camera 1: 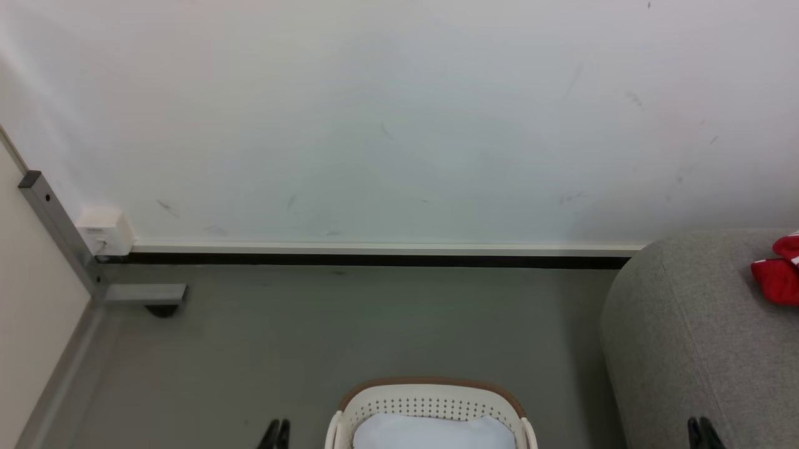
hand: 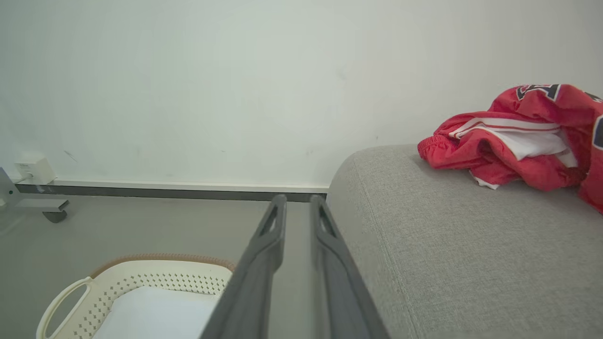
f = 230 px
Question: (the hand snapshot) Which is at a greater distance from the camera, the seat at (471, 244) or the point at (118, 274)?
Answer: point at (118, 274)

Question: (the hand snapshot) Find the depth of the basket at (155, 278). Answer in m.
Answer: 0.483

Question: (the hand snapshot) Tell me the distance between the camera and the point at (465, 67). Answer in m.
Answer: 0.580

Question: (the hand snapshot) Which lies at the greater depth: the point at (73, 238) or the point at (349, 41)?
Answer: point at (73, 238)

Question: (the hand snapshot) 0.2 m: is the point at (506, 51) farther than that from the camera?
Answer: yes

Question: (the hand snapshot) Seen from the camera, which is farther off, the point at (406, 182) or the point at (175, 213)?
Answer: point at (175, 213)

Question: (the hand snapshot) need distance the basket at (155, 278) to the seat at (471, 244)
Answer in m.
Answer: 0.564

